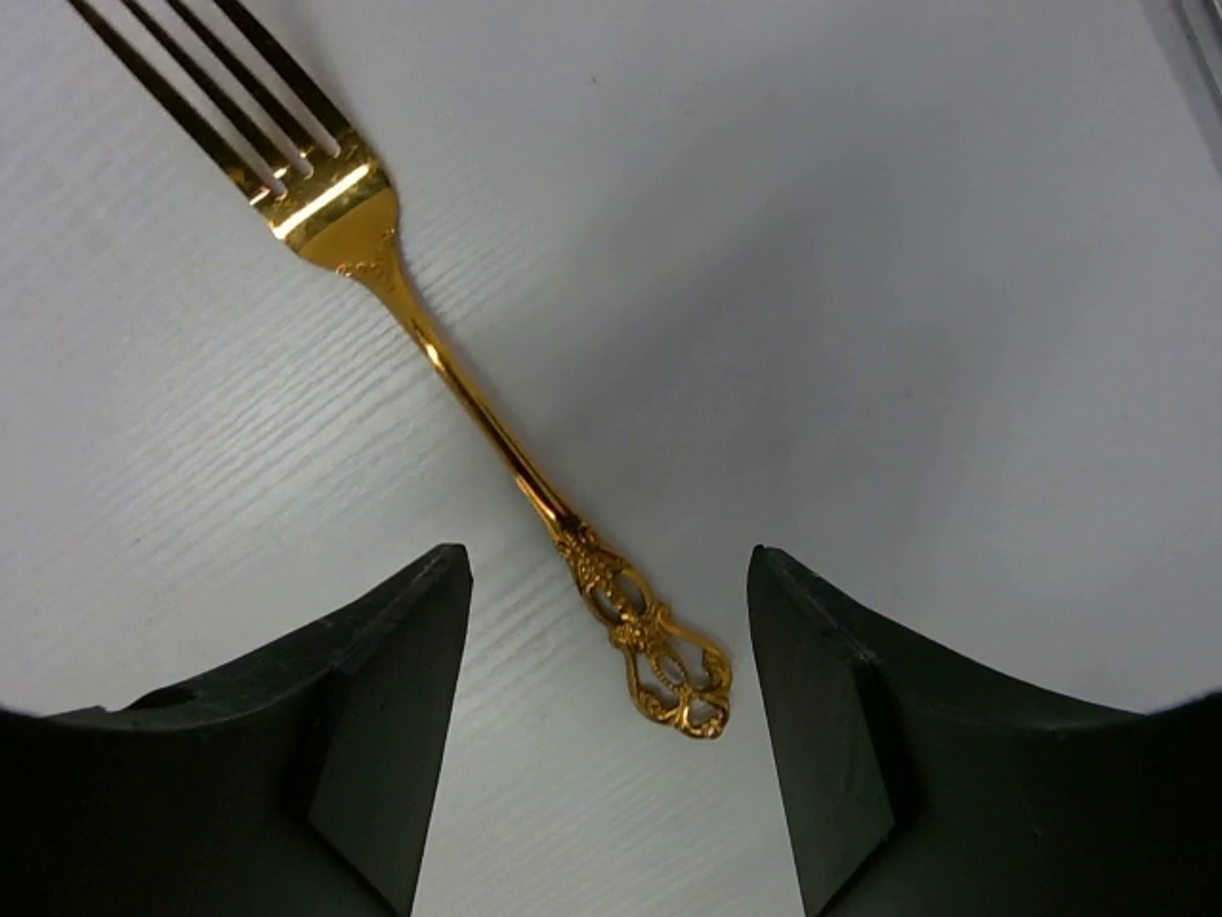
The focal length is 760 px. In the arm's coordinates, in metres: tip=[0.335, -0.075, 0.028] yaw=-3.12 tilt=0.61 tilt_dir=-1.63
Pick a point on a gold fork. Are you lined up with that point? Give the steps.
Gold fork: pixel (329, 201)
Spot straight below the gripper: (600, 518)
Offset right in the image: about -0.053 m
Offset up in the image: about 0.070 m
Image right, in the arm's axes = (cos(yaw), sin(yaw)) = (cos(-3.12), sin(-3.12)) = (-1.000, -0.022)
Image up, in the arm's axes = (-sin(yaw), cos(yaw)) = (0.022, -1.000)
Move = offset right * image right + offset up * image up = -0.053 * (-1.000, -0.022) + 0.070 * (0.022, -1.000) = (0.055, -0.069) m
Target = tip + move = (0.335, -0.075) + (0.055, -0.069) = (0.390, -0.144) m
Length of the move = sqrt(0.055^2 + (-0.069)^2) = 0.088 m
Lined up (within 0.02 m)? 0.088 >= 0.02, so no
